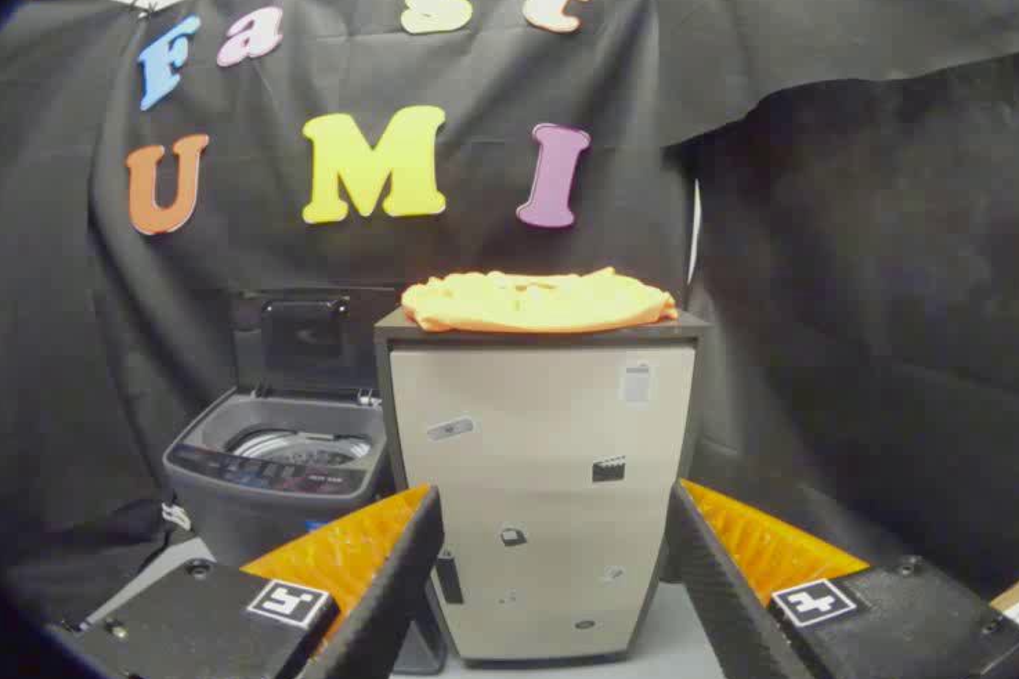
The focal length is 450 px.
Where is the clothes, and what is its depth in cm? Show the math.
Location: (537, 300)
Edge pixels: (401, 307), (673, 297)
Apparent size = sqrt((673 - 401)^2 + (307 - 297)^2) = 272 px
True size ≈ 31.1 cm
Depth = focal length * true size / apparent size = 450 * 31.1 / 272 = 51.5 cm
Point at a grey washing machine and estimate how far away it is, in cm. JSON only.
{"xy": [279, 476], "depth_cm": 50.0}
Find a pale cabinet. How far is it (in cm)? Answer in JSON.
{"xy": [544, 493], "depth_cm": 50.9}
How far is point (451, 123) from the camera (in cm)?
97.0
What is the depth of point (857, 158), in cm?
52.9
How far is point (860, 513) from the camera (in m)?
0.552
